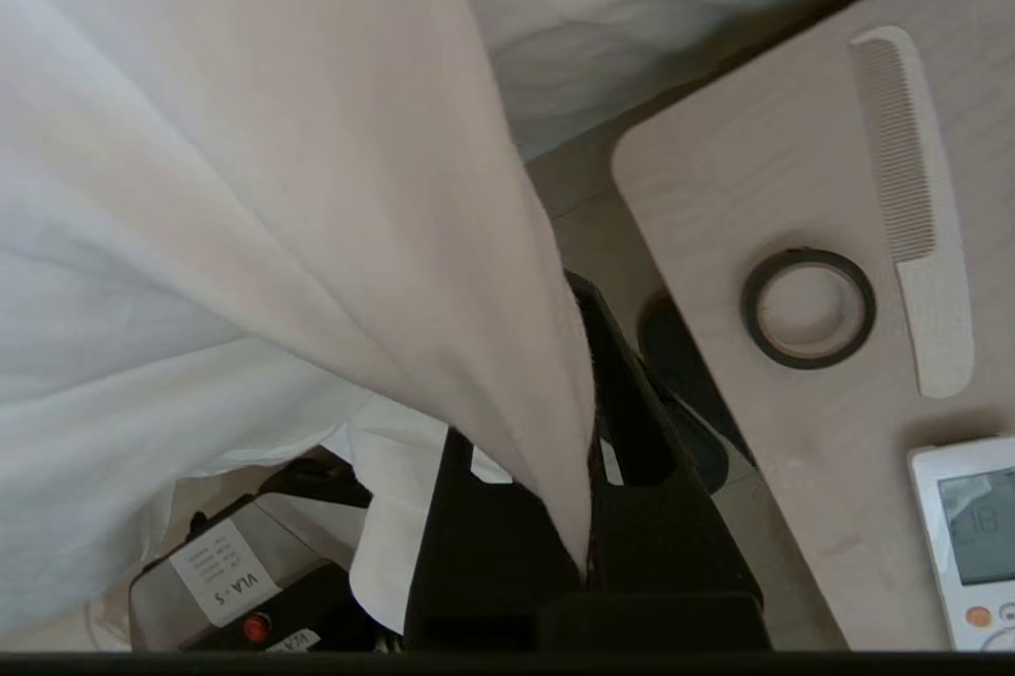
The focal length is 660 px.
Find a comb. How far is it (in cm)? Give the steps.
Location: (912, 213)
Edges: (882, 28), (955, 394)
Apparent size = √((955 - 882)² + (394 - 28)²) = 373 px
Actual size ≈ 18.1 cm
Depth = focal length × actual size / apparent size = 660 × 18.1 / 373 = 32.0 cm
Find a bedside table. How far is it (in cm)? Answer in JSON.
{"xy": [755, 152], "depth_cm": 31.8}
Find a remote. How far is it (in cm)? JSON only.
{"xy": [997, 541], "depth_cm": 33.2}
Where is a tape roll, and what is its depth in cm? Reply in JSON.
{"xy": [806, 307], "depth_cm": 32.5}
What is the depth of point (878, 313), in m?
0.322
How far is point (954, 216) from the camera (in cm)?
31.0
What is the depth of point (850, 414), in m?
0.334
